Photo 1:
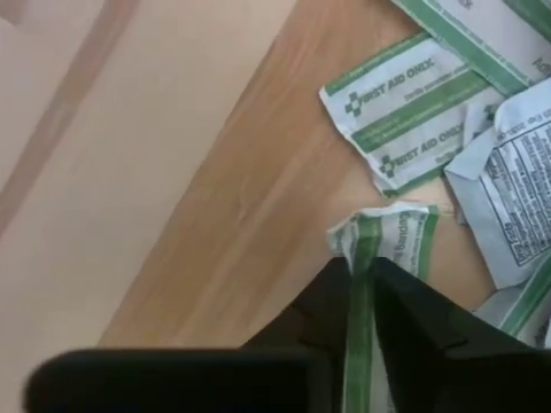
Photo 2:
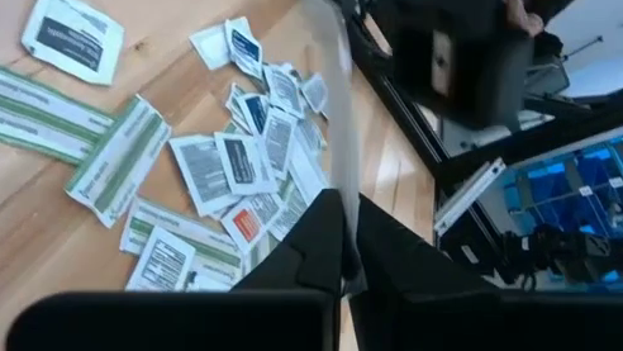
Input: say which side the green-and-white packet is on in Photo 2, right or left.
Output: left
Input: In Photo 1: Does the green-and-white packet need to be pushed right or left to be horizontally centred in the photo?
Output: left
